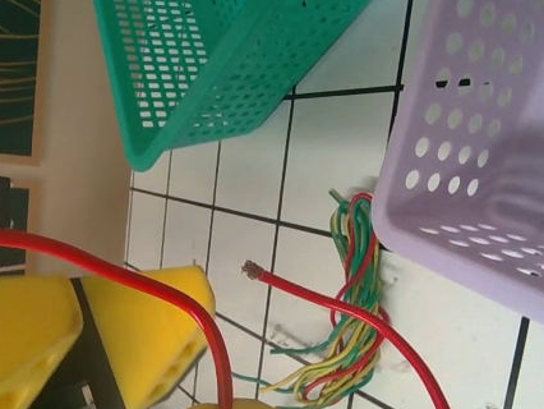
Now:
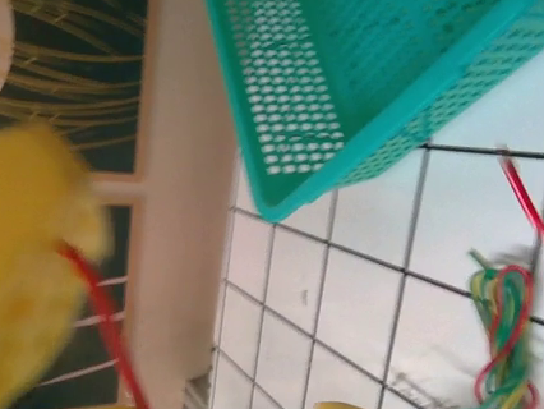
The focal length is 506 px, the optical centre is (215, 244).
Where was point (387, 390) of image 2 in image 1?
[266, 345]
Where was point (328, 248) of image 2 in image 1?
[213, 212]
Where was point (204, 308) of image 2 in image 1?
hidden
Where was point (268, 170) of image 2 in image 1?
[141, 126]
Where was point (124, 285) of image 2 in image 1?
[22, 272]
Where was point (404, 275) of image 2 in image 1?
[277, 226]
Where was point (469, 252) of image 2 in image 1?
[329, 192]
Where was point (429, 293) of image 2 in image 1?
[298, 239]
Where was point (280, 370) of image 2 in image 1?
hidden
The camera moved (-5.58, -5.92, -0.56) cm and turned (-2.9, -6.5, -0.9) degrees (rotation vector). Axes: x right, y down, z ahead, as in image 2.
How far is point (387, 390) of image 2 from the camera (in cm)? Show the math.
In image 1: (266, 345)
Lens distortion: small
Without the rotation = (266, 345) rotated by (2.9, 6.5, 0.9) degrees = (323, 321)
Parallax in y = 321 - 390 = -69 px
Pixels from centre = 321 - 244 = 77 px
Depth = (focal length * move down - pixels from centre * move ahead) / parallax = (506 * (-5.92) - 77 * (-0.56)) / (-69) = (-2995.52 - (-43.12)) / (-69) = -2952.4 / (-69) = 42.8 cm
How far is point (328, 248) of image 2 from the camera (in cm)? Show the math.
In image 1: (213, 212)
Lens distortion: small
Without the rotation = (213, 212) rotated by (2.9, 6.5, 0.9) degrees = (271, 186)
Parallax in y = 186 - 248 = -62 px
Pixels from centre = 186 - 244 = -58 px
Depth = (focal length * move down - pixels from centre * move ahead) / parallax = (506 * (-5.92) - (-58) * (-0.56)) / (-62) = (-2995.52 - 32.48) / (-62) = -3028 / (-62) = 48.8 cm
